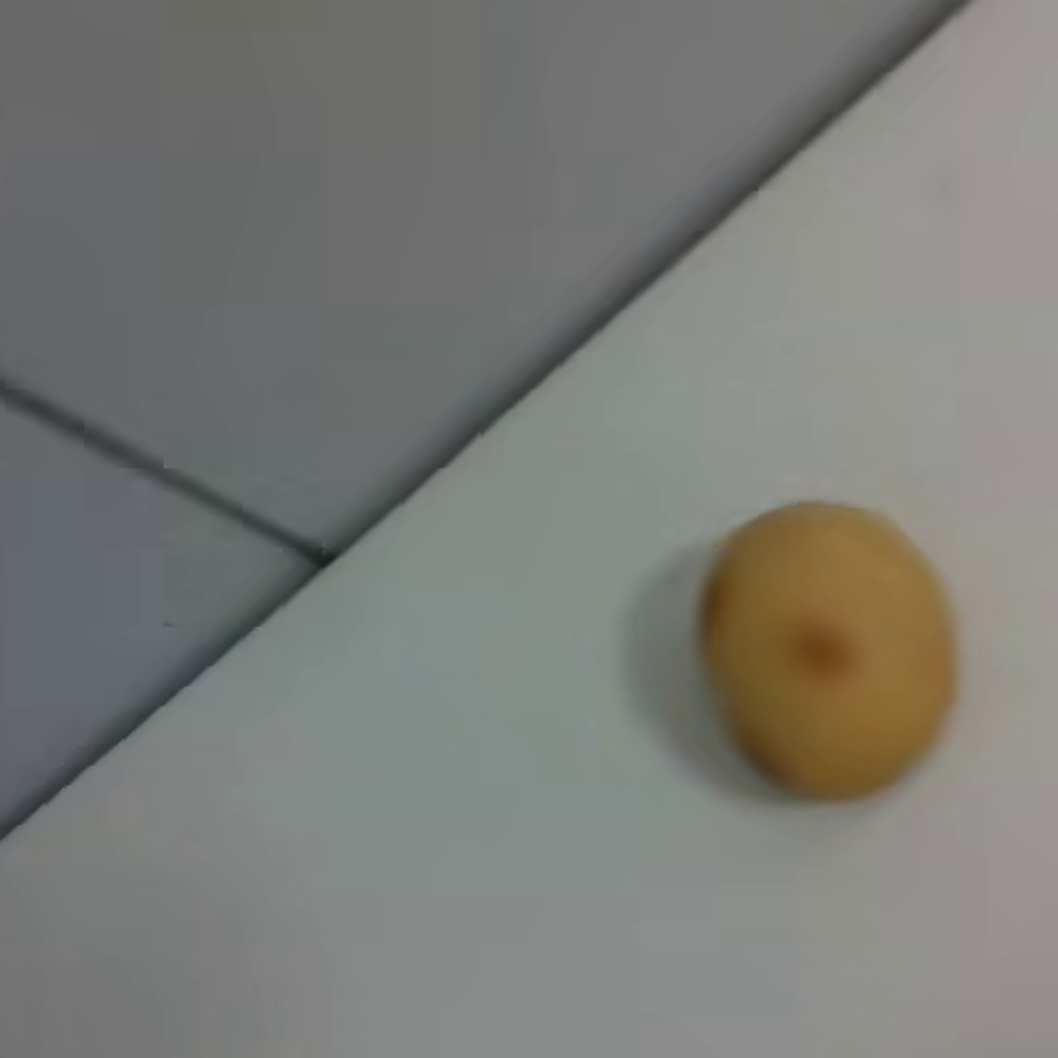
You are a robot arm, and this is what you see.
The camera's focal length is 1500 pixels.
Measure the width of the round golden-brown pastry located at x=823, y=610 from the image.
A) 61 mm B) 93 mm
A)
